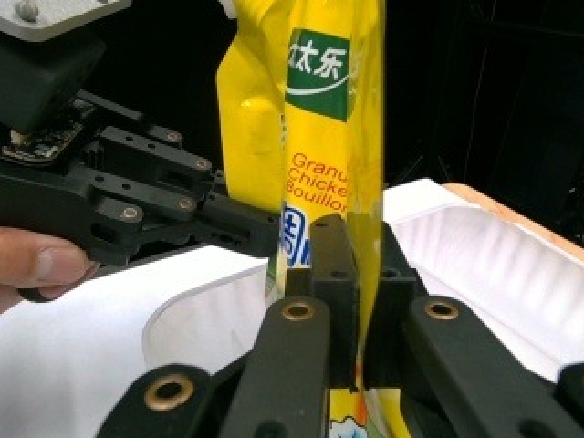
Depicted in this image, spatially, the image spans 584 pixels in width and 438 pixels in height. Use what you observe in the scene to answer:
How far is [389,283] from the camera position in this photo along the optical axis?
73 mm

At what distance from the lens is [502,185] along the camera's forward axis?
4.666 ft

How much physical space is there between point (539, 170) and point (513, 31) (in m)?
0.525

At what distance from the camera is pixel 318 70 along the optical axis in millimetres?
96

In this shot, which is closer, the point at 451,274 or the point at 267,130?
the point at 267,130

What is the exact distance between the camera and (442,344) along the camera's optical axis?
2.35 inches

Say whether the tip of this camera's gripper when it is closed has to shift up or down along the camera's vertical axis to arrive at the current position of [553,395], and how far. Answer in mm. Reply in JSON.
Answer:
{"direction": "down", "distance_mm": 18}

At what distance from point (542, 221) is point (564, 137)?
1.074 feet

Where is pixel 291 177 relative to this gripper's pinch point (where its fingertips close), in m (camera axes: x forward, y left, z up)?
(0.000, 0.015, 0.018)

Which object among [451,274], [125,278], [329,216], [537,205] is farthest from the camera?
[537,205]

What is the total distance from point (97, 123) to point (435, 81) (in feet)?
4.142

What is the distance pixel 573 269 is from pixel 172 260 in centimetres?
31.5

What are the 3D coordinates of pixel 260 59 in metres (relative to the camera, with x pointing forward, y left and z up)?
(0.138, 0.011, 0.055)

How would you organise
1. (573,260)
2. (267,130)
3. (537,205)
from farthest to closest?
(537,205), (573,260), (267,130)

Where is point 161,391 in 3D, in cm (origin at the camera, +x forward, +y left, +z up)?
(5.4, 1.8, -2.3)

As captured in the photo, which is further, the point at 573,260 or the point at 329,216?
the point at 573,260

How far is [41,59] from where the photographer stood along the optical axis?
0.435ft

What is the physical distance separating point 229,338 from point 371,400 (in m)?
0.158

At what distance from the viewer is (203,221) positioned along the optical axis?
0.171 meters

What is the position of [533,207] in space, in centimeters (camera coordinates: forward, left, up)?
(141.7, -89.6, 4.4)

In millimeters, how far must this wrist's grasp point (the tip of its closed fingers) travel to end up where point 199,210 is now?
82

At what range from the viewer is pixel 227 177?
6.64 inches

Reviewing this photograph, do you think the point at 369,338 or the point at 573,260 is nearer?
the point at 369,338

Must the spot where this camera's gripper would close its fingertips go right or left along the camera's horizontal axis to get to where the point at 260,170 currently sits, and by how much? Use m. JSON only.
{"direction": "left", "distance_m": 0.028}

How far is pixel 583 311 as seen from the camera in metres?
0.226

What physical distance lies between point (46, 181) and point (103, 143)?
0.045 m

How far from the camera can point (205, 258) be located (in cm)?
37.6
